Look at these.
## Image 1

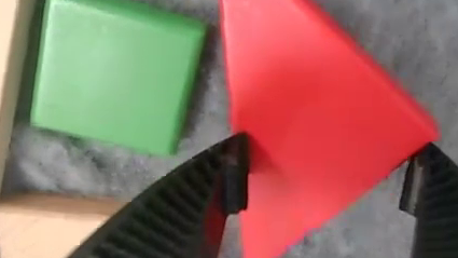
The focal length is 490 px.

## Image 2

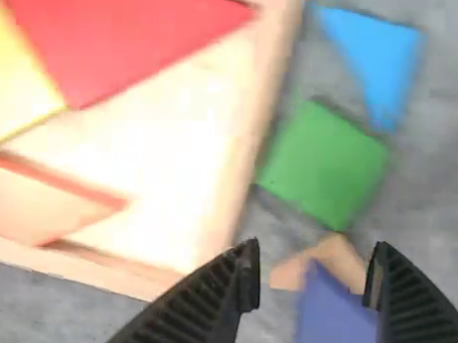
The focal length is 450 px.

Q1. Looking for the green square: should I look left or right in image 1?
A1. left

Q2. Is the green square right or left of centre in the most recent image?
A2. right

